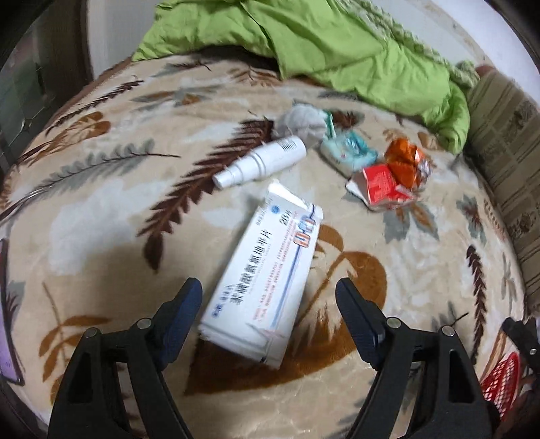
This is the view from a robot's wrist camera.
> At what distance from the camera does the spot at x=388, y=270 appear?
About 6.6 inches
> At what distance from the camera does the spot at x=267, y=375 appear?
About 4.1 inches
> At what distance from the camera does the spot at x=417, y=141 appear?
About 14.9 inches
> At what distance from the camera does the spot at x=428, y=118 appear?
About 18.7 inches
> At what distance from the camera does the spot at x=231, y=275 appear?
About 4.8 inches
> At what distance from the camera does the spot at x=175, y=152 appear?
About 7.6 inches
